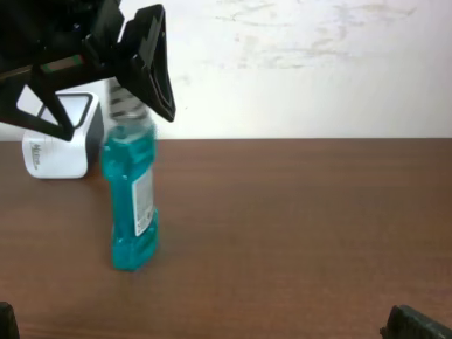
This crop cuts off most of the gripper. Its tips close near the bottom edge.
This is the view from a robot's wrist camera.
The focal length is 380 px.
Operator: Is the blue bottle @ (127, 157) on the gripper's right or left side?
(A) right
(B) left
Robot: B
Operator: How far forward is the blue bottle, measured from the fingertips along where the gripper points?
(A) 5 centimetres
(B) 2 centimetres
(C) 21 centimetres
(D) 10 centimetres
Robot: C
